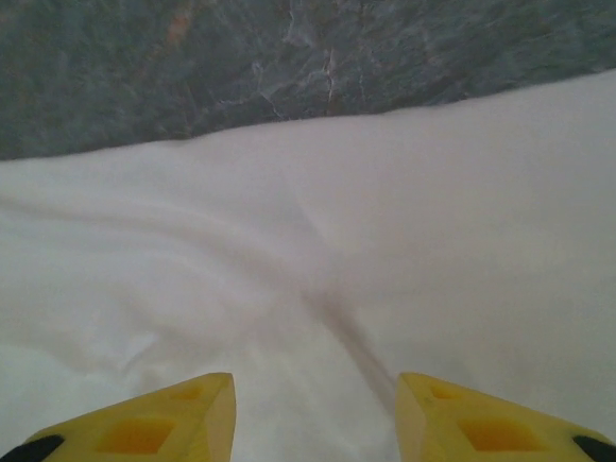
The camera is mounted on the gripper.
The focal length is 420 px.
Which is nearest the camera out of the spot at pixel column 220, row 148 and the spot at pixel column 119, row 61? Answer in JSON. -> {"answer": "spot at pixel column 220, row 148"}
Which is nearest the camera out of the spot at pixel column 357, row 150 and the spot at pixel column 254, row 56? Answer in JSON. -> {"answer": "spot at pixel column 357, row 150"}
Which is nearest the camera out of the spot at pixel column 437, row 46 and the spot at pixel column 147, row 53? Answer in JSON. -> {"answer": "spot at pixel column 437, row 46"}
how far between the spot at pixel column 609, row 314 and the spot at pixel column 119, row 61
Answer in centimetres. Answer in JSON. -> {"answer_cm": 23.4}
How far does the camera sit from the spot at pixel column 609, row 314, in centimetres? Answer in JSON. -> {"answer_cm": 10.6}
